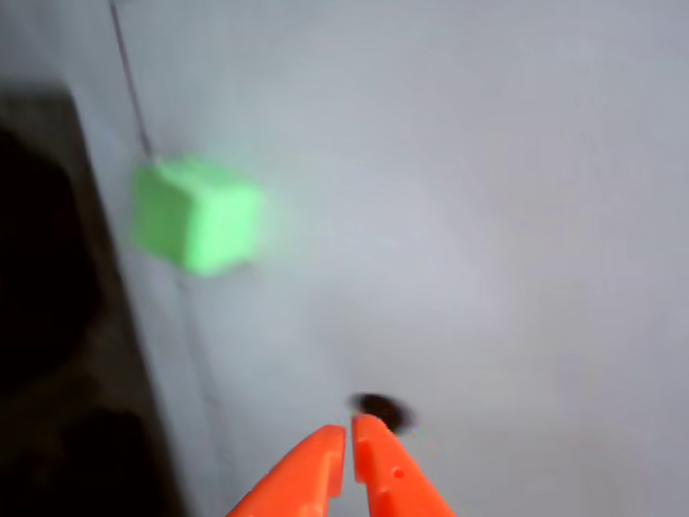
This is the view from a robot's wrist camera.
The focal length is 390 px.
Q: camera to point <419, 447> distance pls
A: 16.1 cm.
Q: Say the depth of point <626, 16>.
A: 9.9 cm.
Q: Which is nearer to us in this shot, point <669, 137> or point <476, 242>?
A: Point <669, 137>.
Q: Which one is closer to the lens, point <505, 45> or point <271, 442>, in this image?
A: Point <505, 45>.
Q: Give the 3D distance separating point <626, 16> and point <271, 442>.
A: 21.7 cm.
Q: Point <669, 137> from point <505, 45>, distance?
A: 4.9 cm.
